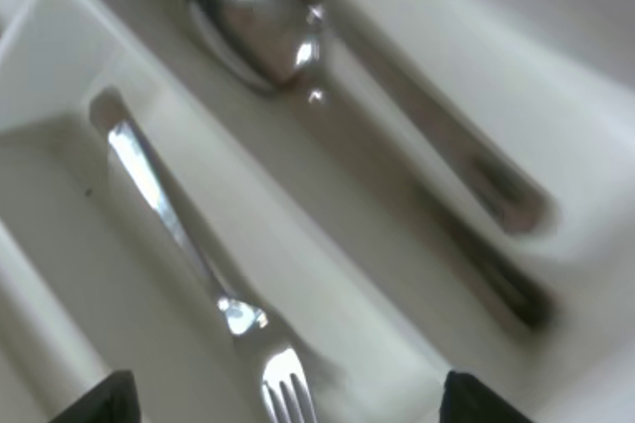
Question: Is the metal utensil near <265, 337> located on the left relative to the gripper in this image?
Answer: yes

Question: how far forward along the gripper's pointing direction is the metal utensil near <265, 337> relative to the finger tips
Give it in inches.
Answer: 4.7 inches

